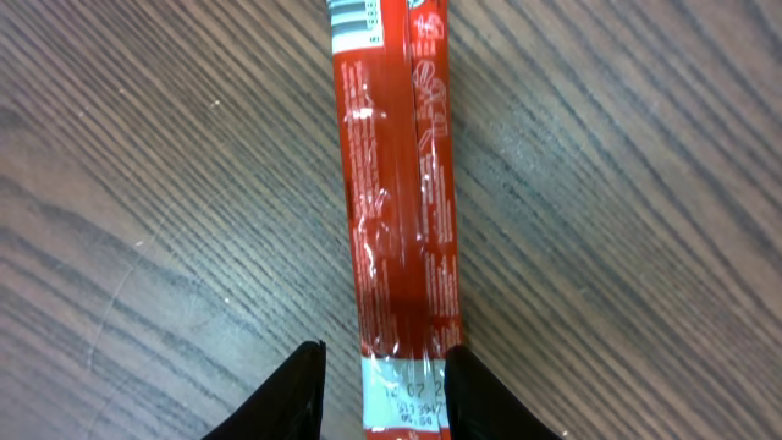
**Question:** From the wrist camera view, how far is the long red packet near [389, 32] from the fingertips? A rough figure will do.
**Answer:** 0.08 m

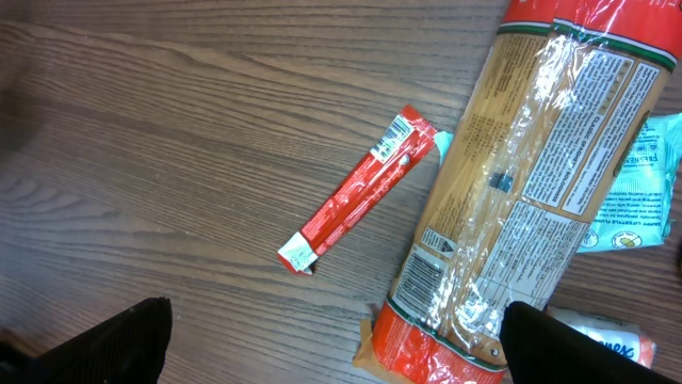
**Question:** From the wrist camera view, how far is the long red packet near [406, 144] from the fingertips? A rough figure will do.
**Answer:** 0.17 m

